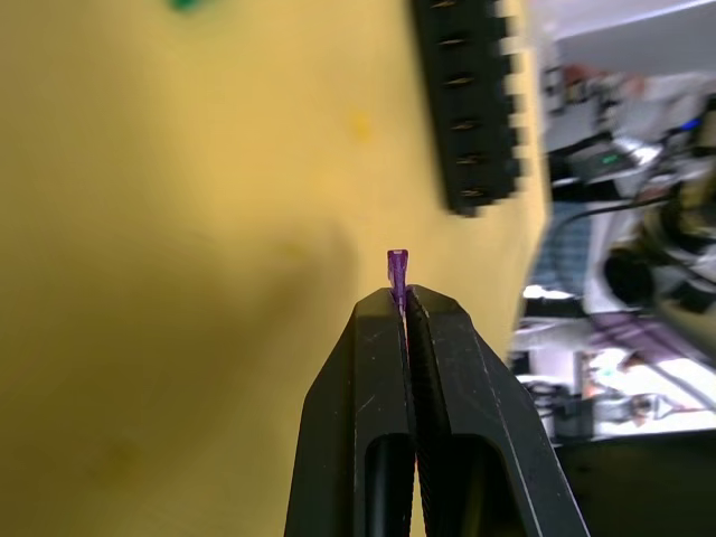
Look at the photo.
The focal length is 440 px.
> Length of the straight line joining the purple fuse at (x=398, y=265) and the spot at (x=437, y=113)?
10.7 centimetres.
> How much distance lies between the spot at (x=698, y=333) and the spot at (x=125, y=206), point to point?
49.3 centimetres.
> How far from the camera would you say the spot at (x=177, y=205) is?
7.1 centimetres.
> What distance separates the spot at (x=125, y=206) from the camera?
6.4 centimetres.
> distance the spot at (x=454, y=63) and the spot at (x=177, y=205)
13.9 centimetres.
